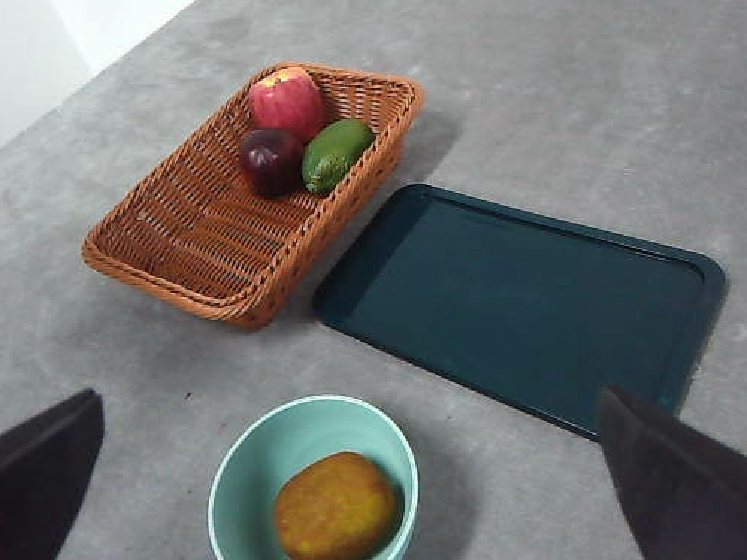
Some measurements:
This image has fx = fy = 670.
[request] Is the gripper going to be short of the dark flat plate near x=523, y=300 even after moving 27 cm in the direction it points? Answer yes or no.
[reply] yes
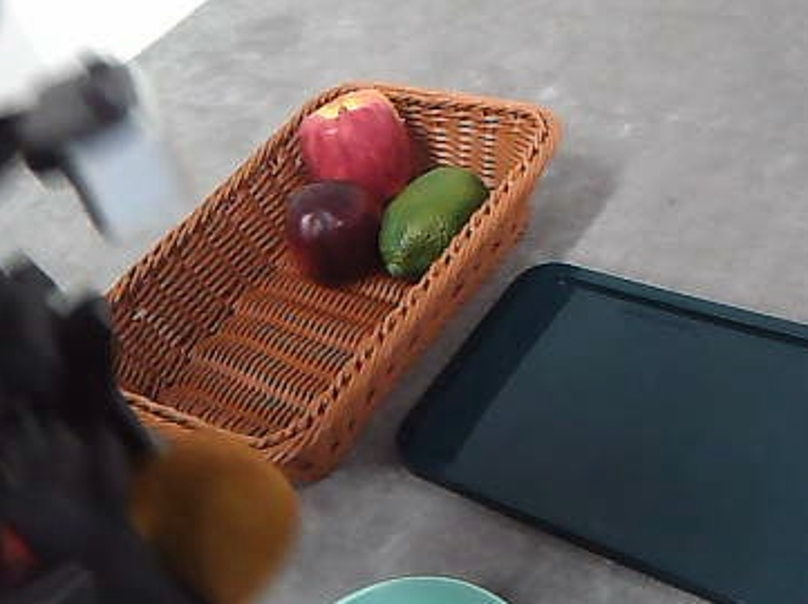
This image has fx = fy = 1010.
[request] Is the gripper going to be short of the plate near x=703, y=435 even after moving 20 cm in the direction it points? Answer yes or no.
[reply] yes
